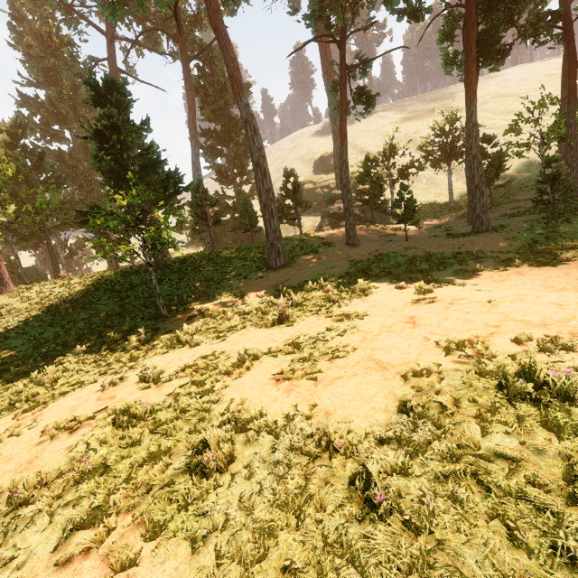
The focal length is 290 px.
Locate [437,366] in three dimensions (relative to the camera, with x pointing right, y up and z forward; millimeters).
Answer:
(2370, -1232, 4609)

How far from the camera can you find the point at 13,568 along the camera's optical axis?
286cm

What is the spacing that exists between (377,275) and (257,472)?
11.0m

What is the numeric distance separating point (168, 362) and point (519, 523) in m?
8.05

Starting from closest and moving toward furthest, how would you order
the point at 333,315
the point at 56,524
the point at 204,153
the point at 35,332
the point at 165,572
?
the point at 165,572 < the point at 56,524 < the point at 333,315 < the point at 35,332 < the point at 204,153

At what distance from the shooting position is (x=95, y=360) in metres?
9.74

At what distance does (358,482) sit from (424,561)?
29.6 inches

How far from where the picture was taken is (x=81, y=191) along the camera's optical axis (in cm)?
3909

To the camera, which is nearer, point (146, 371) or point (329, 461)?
point (329, 461)

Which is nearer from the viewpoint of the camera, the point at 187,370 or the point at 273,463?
the point at 273,463

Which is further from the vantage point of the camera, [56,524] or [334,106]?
[334,106]

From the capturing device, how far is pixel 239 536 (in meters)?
2.63

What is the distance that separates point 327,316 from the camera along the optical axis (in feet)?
29.2

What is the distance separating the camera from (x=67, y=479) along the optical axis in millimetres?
3914

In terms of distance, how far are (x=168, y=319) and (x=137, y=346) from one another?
6.87ft

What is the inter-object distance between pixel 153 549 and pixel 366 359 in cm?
409

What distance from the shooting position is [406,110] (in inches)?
2744

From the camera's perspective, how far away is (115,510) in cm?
321

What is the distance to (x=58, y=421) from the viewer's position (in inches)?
225

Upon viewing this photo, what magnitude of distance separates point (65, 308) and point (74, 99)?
3920 centimetres

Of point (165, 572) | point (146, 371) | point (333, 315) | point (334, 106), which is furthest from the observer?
point (334, 106)

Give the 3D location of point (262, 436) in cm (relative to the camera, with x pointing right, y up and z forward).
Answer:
(-36, -197, 387)

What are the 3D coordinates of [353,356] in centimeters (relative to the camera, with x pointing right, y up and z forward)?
(130, -135, 581)
